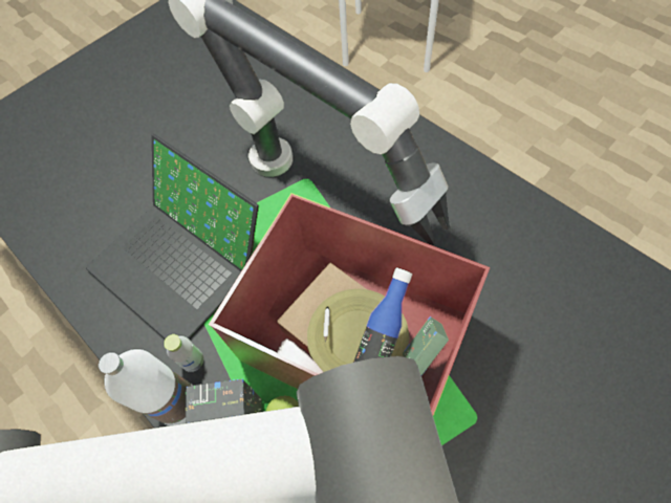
Operator: Give me the range from the camera to the box @ (221, 400).
A) 0.431 metres B) 0.844 metres
Robot: B
Operator: Need depth of the laptop @ (180, 246) from the camera.
A) 1.175 metres B) 4.643 metres C) 2.335 metres
Robot: A
Operator: Distance of the bottle @ (146, 386) from the lens?
A) 0.466 metres B) 1.327 metres C) 0.787 metres
Robot: C
Operator: which is deeper the point at (295, 8) or the point at (213, 322)
A) the point at (295, 8) B) the point at (213, 322)
Robot: A
Operator: depth from camera for the point at (46, 371)
A) 0.835 metres B) 3.518 metres C) 1.714 metres D) 0.407 metres
Robot: C
